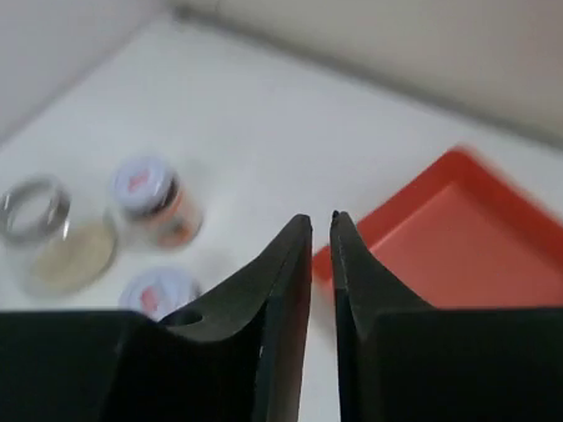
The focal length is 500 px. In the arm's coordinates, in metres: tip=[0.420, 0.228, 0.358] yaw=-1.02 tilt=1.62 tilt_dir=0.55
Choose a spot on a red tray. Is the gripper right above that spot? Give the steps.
Red tray: at (460, 236)
Where the gripper would land: below the image
Error right in the image ≈ 0.083 m
Error up in the image ≈ 0.195 m
Image right, in the arm's axes = (cos(yaw), sin(yaw)) = (cos(-1.02), sin(-1.02)) = (0.523, -0.852)
Image up, in the arm's axes = (-sin(yaw), cos(yaw)) = (0.852, 0.523)
Move = error right × image right + error up × image up = 0.083 × (0.523, -0.852) + 0.195 × (0.852, 0.523) = (0.210, 0.031) m
Target = tip + move = (0.420, 0.228) + (0.210, 0.031) = (0.630, 0.259) m
Distance to move = √(0.210² + 0.031²) = 0.212 m
Lined up (within 0.02 m)? 0.212 ≥ 0.02, so no
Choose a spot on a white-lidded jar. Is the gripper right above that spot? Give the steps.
White-lidded jar: at (152, 199)
Where the gripper would land: below the image
Error right in the image ≈ -0.208 m
Error up in the image ≈ 0.205 m
Image right, in the arm's axes = (cos(yaw), sin(yaw)) = (cos(-1.02), sin(-1.02)) = (0.523, -0.852)
Image up, in the arm's axes = (-sin(yaw), cos(yaw)) = (0.852, 0.523)
Move = error right × image right + error up × image up = -0.208 × (0.523, -0.852) + 0.205 × (0.852, 0.523) = (0.066, 0.284) m
Target = tip + move = (0.420, 0.228) + (0.066, 0.284) = (0.486, 0.512) m
Distance to move = √(0.066² + 0.284²) = 0.292 m
Lined up (within 0.02 m)? 0.292 ≥ 0.02, so no
